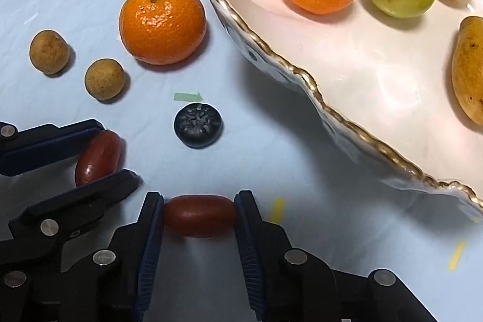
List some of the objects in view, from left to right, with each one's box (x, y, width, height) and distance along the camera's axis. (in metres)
1. small brown longan: [29, 30, 41, 45], 0.161 m
2. small brown longan: [85, 58, 41, 43], 0.148 m
3. blueberry: [174, 103, 49, 45], 0.135 m

